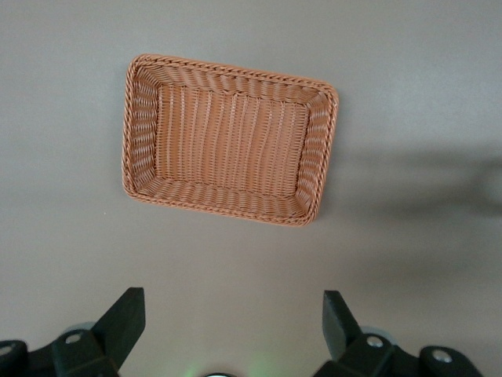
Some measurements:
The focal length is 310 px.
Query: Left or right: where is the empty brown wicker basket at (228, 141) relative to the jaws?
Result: Left.
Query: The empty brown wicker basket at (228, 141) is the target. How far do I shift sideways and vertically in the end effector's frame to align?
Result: 3.6 cm to the left, then 11.9 cm up.
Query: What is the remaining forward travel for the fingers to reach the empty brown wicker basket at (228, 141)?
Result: About 40.6 cm.
